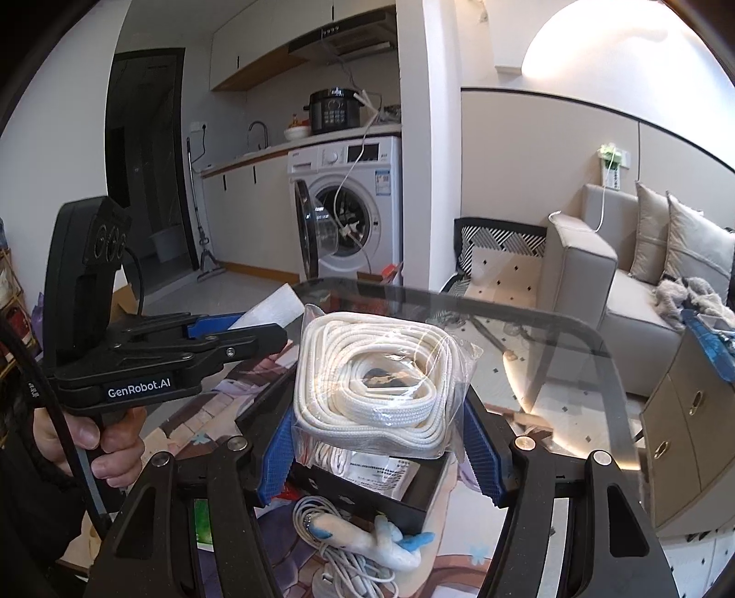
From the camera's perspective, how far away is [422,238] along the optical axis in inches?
46.09

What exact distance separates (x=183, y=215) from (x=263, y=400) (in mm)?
2393

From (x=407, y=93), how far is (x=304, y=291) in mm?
917

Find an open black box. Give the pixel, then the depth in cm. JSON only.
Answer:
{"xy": [368, 502], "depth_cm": 17.3}

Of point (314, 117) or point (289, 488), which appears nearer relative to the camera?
point (289, 488)

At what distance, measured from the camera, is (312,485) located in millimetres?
206

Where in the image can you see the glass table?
[574, 331]

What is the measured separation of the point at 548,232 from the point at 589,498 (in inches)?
57.94

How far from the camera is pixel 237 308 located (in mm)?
1546

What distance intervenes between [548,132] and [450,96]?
21.74 inches

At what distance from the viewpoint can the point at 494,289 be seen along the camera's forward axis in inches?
64.43

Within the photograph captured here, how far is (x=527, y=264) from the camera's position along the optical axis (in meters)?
1.46

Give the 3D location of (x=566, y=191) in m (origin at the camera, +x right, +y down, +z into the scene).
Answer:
(0.992, -0.681, 1.154)

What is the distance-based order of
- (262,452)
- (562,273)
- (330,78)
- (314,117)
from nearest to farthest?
1. (262,452)
2. (562,273)
3. (314,117)
4. (330,78)

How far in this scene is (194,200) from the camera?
1.80m

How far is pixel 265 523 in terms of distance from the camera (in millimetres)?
193

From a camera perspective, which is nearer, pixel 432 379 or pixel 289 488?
pixel 432 379

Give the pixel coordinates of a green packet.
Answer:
(205, 525)

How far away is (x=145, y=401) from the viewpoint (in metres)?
0.09

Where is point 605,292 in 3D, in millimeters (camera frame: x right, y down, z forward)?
(696, -82, 667)
